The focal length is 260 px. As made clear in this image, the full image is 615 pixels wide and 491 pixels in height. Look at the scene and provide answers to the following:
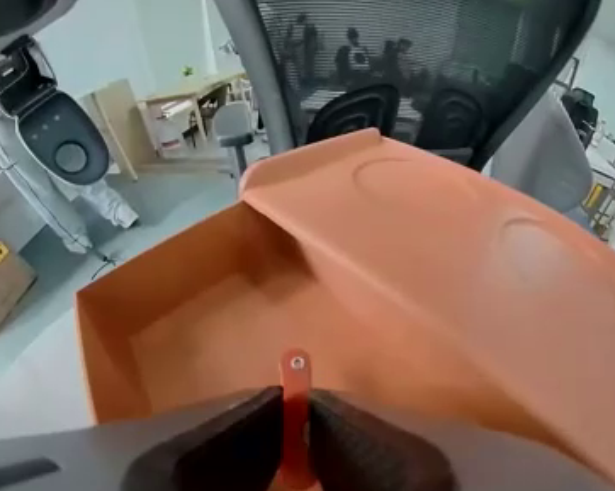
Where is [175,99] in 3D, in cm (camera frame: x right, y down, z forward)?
(-129.5, -147.8, 224.0)

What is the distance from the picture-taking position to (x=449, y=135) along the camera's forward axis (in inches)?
15.22

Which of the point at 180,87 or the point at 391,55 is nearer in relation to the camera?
the point at 391,55

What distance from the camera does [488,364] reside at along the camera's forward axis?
0.073 m

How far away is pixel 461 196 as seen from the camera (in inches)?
5.88

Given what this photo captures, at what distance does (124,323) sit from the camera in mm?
137

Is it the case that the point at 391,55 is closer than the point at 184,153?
Yes

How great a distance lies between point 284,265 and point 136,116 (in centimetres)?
306.7

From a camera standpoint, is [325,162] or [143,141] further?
[143,141]

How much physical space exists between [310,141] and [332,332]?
28.6 cm

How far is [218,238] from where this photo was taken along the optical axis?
0.517 ft

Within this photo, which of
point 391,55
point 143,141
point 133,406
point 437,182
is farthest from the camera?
point 143,141

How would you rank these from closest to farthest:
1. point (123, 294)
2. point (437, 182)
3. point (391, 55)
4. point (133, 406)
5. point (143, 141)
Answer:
point (133, 406)
point (123, 294)
point (437, 182)
point (391, 55)
point (143, 141)

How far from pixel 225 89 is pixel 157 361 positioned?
3478 millimetres

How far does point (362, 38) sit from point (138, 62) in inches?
130.10

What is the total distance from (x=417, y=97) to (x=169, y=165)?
8.485 ft

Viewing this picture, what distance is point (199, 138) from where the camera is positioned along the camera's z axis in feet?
9.154

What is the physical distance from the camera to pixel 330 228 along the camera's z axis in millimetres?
125

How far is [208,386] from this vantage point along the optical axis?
0.399ft

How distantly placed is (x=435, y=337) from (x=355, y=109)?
1.069 feet

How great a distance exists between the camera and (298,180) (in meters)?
0.160

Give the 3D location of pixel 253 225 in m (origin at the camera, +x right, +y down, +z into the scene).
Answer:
(-0.036, -0.014, 0.168)

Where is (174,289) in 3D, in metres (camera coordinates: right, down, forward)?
(-0.086, 0.027, 0.152)
